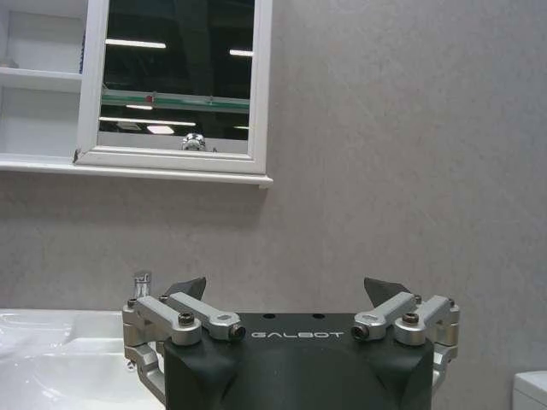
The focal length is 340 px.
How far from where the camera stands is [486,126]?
100.4cm

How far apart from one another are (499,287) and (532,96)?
597 millimetres

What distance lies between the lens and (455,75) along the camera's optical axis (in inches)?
39.56

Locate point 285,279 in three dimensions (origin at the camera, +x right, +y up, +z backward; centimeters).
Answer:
(4.4, -20.2, -93.6)

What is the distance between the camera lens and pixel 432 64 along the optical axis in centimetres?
100.0

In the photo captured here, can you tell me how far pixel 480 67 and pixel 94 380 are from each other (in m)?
1.36

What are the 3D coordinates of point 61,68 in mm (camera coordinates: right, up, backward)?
(-567, 381, -905)

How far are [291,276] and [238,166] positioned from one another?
34.5cm

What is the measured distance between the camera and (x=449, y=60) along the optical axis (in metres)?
1.00

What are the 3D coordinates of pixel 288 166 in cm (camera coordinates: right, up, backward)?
(5.4, 11.6, -95.0)

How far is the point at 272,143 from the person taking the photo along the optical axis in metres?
0.95

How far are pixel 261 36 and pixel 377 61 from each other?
36.2 centimetres

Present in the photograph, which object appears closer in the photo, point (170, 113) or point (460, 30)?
point (170, 113)

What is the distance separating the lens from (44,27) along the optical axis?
35.50 inches

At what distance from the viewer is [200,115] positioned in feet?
2.84

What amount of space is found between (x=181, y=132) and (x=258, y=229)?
33.0cm

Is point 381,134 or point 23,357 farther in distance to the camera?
point 381,134

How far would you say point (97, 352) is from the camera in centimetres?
78.9

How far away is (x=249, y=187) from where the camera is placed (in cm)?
93.9

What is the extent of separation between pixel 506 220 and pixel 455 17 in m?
0.64
